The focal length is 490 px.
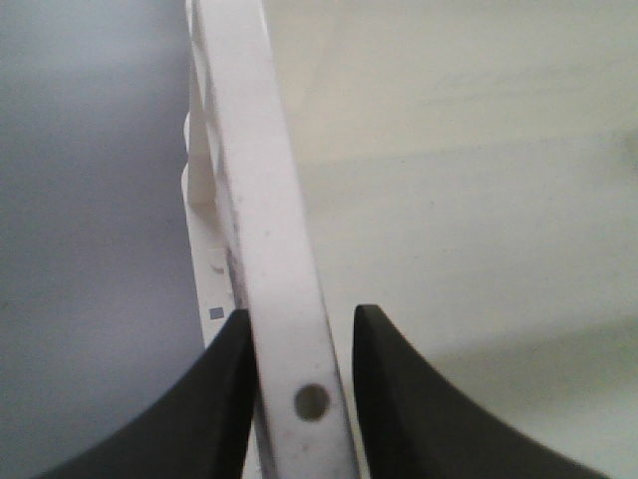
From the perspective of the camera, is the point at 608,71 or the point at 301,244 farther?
the point at 608,71

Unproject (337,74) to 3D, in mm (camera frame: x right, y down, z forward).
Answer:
(15, -69, 237)

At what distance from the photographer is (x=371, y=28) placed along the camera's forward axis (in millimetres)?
210

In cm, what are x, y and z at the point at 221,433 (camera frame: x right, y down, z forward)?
(-1.2, 3.1, 7.0)

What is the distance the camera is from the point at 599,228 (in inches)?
15.18

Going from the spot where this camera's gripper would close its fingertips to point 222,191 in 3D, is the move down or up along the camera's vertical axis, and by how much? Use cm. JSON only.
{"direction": "up", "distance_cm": 3.6}

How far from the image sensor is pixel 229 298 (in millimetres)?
326

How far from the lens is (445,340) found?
32.4 centimetres

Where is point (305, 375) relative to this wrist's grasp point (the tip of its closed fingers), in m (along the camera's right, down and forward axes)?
(-0.001, -0.002, -0.032)

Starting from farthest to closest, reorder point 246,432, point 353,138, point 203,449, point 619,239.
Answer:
point 619,239 → point 353,138 → point 246,432 → point 203,449

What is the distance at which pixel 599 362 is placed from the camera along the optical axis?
347mm

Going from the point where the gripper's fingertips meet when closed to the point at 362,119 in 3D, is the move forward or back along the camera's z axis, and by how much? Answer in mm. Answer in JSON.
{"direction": "forward", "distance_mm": 178}

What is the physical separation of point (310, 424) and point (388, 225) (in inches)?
10.55

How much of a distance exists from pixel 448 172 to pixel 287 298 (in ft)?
0.980

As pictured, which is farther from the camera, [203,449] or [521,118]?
[521,118]

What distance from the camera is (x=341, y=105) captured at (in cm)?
27.5

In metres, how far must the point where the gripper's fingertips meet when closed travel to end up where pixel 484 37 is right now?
0.195

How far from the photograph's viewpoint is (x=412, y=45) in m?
0.235

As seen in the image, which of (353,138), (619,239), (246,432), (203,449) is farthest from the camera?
(619,239)

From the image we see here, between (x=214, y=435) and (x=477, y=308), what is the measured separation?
0.986 ft

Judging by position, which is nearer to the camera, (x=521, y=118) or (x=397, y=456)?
(x=397, y=456)

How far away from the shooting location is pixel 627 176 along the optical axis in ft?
1.317

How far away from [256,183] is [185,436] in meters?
0.048

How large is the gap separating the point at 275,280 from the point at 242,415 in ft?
0.083

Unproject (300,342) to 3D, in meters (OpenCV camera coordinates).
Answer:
(-0.001, 0.023, 0.091)

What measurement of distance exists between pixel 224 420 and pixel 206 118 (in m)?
0.084

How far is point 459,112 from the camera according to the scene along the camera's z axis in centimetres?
32.2
